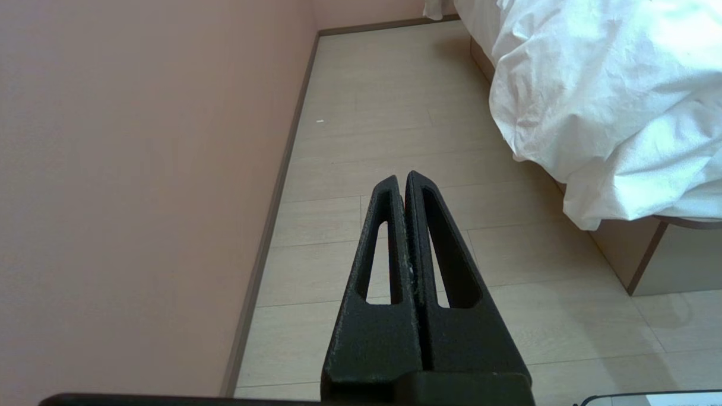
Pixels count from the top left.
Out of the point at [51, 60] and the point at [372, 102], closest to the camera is the point at [51, 60].
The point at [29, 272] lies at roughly 15.4 inches from the camera.
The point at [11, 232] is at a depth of 14.8 inches.
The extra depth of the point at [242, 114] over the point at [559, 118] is 20.5 inches.
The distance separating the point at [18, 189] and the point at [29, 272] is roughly 3.3 inches.
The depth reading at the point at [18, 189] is 15.3 inches.
